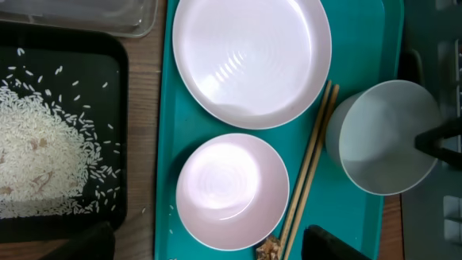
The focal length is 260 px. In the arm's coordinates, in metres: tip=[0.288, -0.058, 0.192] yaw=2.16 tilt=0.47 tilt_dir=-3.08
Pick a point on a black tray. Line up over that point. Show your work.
Black tray: pixel (90, 52)
Spot straight below the gripper: (165, 164)
Offset right in the picture: about -0.076 m
Offset up in the picture: about 0.115 m
Picture right, in the arm's axes = (cos(yaw), sin(yaw)) = (cos(2.16), sin(2.16)) = (-0.556, 0.831)
Picture up, in the arm's axes = (-sin(yaw), cos(yaw)) = (-0.831, -0.556)
Move = offset right * picture right + offset up * picture up = -0.076 * (-0.556, 0.831) + 0.115 * (-0.831, -0.556) = (-0.053, -0.127) m
Target = tip + move = (0.288, -0.058) + (-0.053, -0.127) = (0.235, -0.185) m
Distance to move = sqrt((-0.053)^2 + (-0.127)^2) = 0.138 m
Lined up already (within 0.02 m)? 0.138 >= 0.02, so no
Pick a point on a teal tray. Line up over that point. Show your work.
Teal tray: pixel (344, 209)
Spot straight below the gripper: (165, 164)
Offset right in the picture: about 0.241 m
Offset up in the picture: about -0.067 m
Picture right, in the arm's axes = (cos(yaw), sin(yaw)) = (cos(2.16), sin(2.16)) = (-0.556, 0.831)
Picture up, in the arm's axes = (-sin(yaw), cos(yaw)) = (-0.831, -0.556)
Move = offset right * picture right + offset up * picture up = 0.241 * (-0.556, 0.831) + (-0.067) * (-0.831, -0.556) = (-0.078, 0.238) m
Target = tip + move = (0.288, -0.058) + (-0.078, 0.238) = (0.210, 0.180) m
Distance to move = sqrt((-0.078)^2 + 0.238^2) = 0.250 m
Lined up already (within 0.02 m)? 0.250 >= 0.02, so no
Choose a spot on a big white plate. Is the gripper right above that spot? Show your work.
Big white plate: pixel (252, 44)
Spot straight below the gripper: (165, 164)
Offset right in the picture: about 0.098 m
Offset up in the picture: about 0.138 m
Picture right, in the arm's axes = (cos(yaw), sin(yaw)) = (cos(2.16), sin(2.16)) = (-0.556, 0.831)
Picture up, in the arm's axes = (-sin(yaw), cos(yaw)) = (-0.831, -0.556)
Move = offset right * picture right + offset up * picture up = 0.098 * (-0.556, 0.831) + 0.138 * (-0.831, -0.556) = (-0.169, 0.005) m
Target = tip + move = (0.288, -0.058) + (-0.169, 0.005) = (0.119, -0.053) m
Distance to move = sqrt((-0.169)^2 + 0.005^2) = 0.169 m
Lined up (within 0.02 m)? 0.169 >= 0.02, so no
